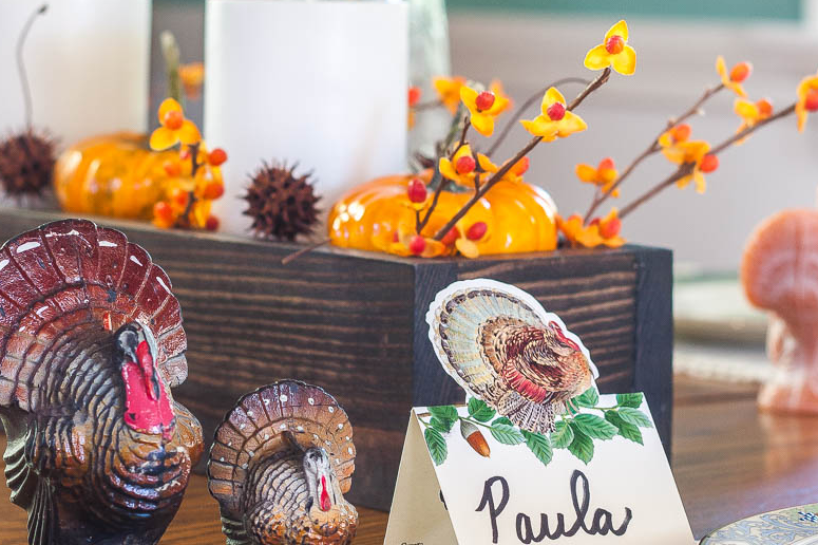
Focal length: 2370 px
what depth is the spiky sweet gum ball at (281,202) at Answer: 89 centimetres.
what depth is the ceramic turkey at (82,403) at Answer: 69 centimetres.
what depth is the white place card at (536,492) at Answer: 76 centimetres.
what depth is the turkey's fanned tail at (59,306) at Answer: 70 centimetres.
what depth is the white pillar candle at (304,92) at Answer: 92 centimetres.
